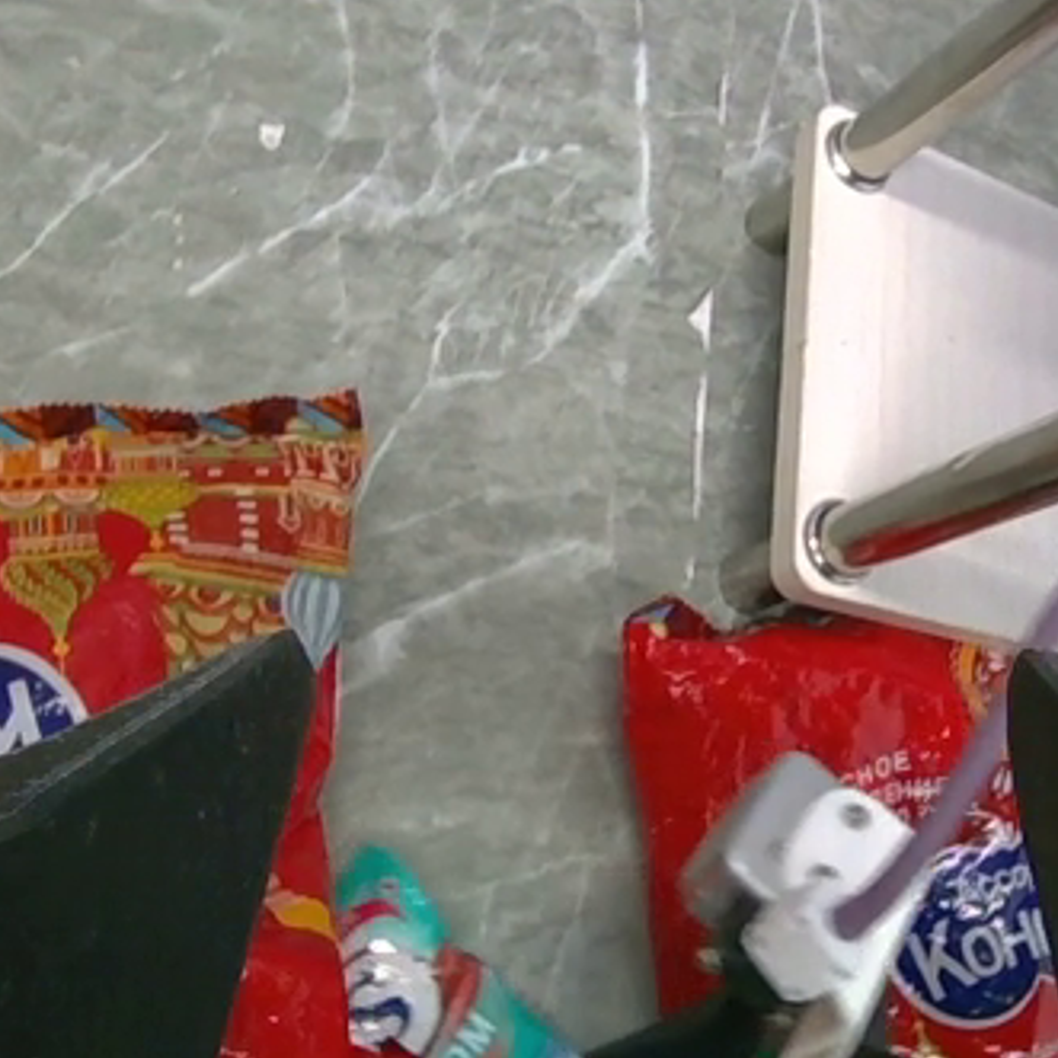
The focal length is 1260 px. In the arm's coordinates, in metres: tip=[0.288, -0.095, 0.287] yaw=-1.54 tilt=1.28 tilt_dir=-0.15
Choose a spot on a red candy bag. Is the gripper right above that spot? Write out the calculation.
Red candy bag: at (874, 698)
Where the gripper would land: (199, 839)
Gap right in the picture ≈ 0.207 m
Gap up in the picture ≈ 0.059 m
Picture right, in the arm's axes = (cos(yaw), sin(yaw)) = (cos(-1.54), sin(-1.54)) = (0.031, -1.000)
Picture up, in the arm's axes = (-sin(yaw), cos(yaw)) = (1.000, 0.031)
Move = gap right × picture right + gap up × picture up = 0.207 × (0.031, -1.000) + 0.059 × (1.000, 0.031) = (0.065, -0.205) m
Goal = tip + move = (0.288, -0.095) + (0.065, -0.205) = (0.353, -0.300) m
Distance to move = √(0.065² + (-0.205)²) = 0.215 m
Lined up (within 0.02 m)? 0.215 ≥ 0.02, so no
